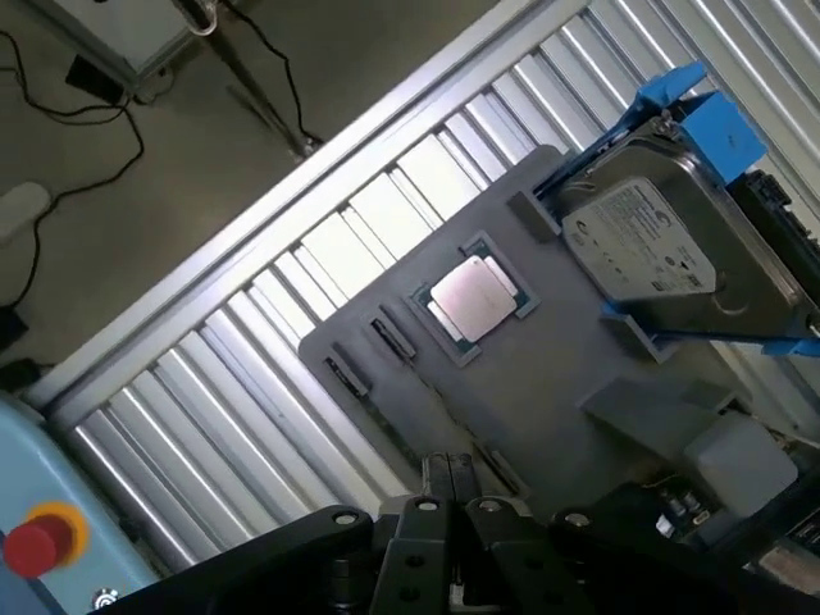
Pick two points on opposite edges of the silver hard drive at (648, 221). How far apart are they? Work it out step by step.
Real span ~ 9.9 cm
Edges: (598, 157), (740, 336)
Span in pixels = sqrt((740 - 598)**2 + (336 - 157)**2) = 228 px
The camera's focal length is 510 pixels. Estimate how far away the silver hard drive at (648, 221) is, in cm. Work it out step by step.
Depth = focal length * real span / span in pixels = 510 * 9.9 / 228 = 22.1 cm
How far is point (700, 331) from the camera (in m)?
0.244
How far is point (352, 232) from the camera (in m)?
0.323
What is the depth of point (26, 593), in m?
0.284
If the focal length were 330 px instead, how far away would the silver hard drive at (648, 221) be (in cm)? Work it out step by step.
Depth = focal length * real span / span in pixels = 330 * 9.9 / 228 = 14.3 cm
